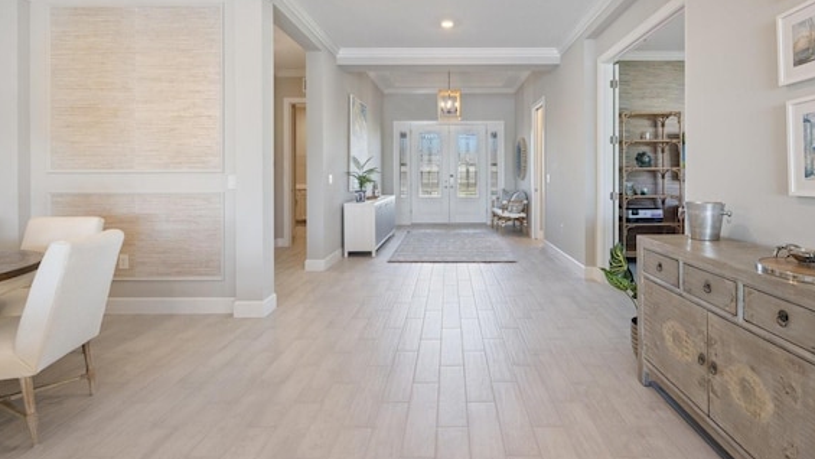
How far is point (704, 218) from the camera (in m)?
2.09
